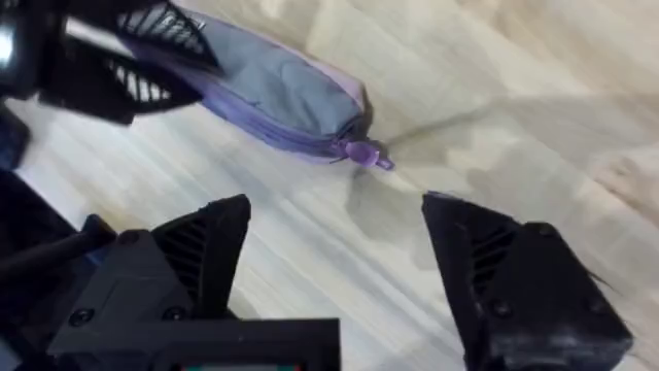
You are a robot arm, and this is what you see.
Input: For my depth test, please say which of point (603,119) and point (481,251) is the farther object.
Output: point (603,119)
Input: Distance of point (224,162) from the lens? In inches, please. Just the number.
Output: 15.4
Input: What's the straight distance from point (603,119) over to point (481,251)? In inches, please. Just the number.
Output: 8.5
